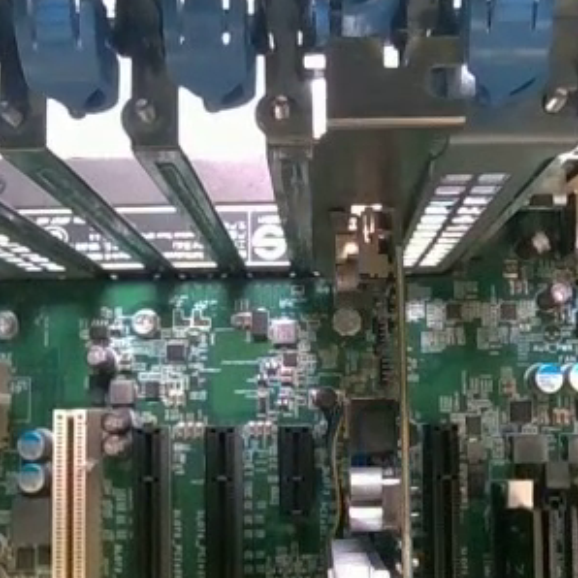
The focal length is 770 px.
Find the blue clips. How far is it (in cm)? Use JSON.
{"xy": [51, 30], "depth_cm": 10.1}
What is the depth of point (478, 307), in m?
0.222
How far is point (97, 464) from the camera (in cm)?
21.4
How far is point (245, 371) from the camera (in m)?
0.223
